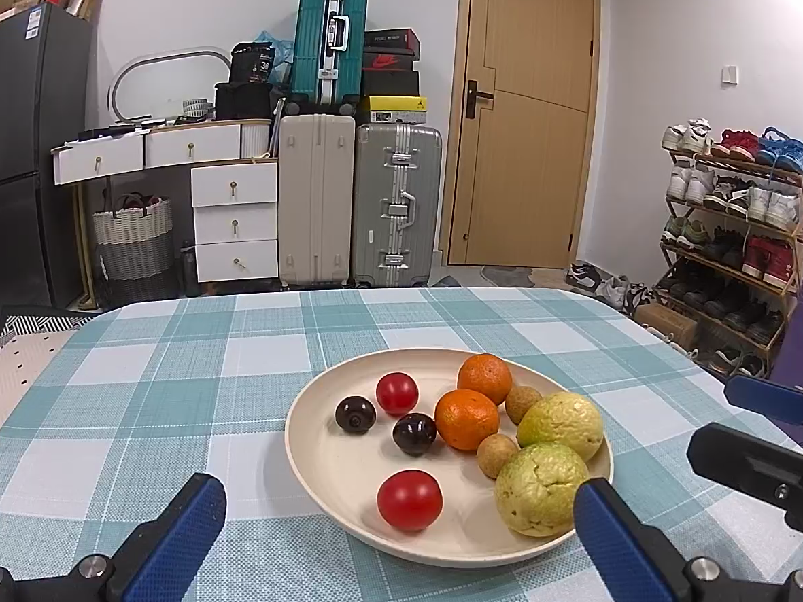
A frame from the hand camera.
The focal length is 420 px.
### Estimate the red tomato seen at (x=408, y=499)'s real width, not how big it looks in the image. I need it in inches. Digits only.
1.4

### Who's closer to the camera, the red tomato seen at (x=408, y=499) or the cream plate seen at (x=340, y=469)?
red tomato

